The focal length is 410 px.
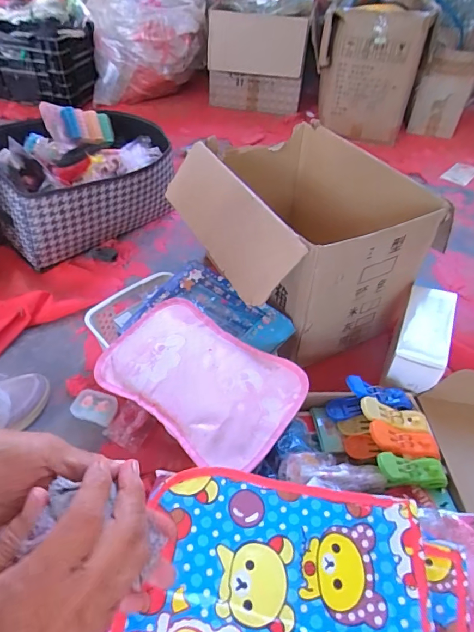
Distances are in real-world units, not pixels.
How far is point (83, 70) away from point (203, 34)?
0.469 meters

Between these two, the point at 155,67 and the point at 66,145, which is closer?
the point at 66,145

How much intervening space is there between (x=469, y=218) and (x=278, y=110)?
89.8 centimetres

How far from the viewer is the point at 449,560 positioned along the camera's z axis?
0.382 meters

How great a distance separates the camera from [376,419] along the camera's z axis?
21.12 inches

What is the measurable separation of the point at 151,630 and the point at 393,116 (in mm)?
1549

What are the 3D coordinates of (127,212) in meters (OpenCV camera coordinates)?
(-0.255, -0.241, 0.954)

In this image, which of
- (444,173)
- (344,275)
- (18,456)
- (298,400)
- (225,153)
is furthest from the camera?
(444,173)

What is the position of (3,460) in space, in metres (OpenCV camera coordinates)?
(-0.133, 0.083, 0.235)

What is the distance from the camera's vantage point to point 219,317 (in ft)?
2.228

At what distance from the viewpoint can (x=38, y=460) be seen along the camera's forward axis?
0.240 meters

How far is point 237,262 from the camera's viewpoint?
65.4 centimetres

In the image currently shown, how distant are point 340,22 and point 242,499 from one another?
1468 millimetres

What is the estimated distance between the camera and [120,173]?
90.3 centimetres

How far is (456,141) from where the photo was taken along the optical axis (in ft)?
5.099

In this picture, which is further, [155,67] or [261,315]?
[155,67]

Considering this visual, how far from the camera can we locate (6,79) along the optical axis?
1.511 meters

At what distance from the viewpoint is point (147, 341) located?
0.618 meters

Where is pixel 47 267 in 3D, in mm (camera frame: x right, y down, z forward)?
(-418, -106, 907)

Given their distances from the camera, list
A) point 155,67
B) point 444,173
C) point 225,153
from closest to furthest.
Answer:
point 225,153
point 444,173
point 155,67

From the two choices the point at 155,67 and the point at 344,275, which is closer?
the point at 344,275

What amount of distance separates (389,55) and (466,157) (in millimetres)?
441

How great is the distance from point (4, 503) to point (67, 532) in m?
0.060
